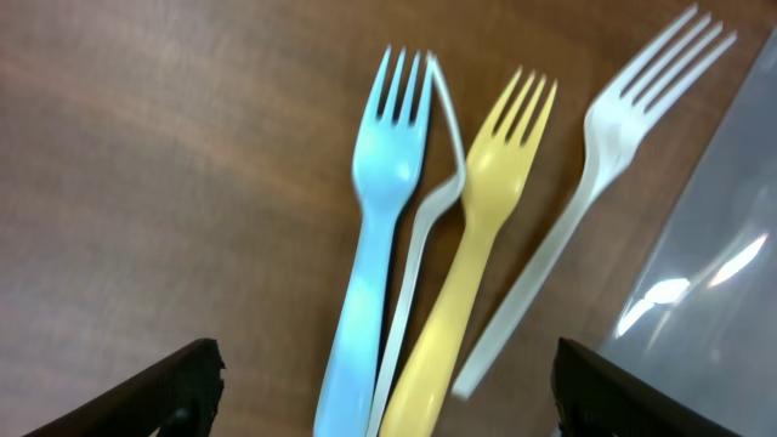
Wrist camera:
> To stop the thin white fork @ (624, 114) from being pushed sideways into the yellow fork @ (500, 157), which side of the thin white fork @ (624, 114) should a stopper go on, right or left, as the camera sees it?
Left.
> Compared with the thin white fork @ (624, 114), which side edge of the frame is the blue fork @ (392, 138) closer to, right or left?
Left.
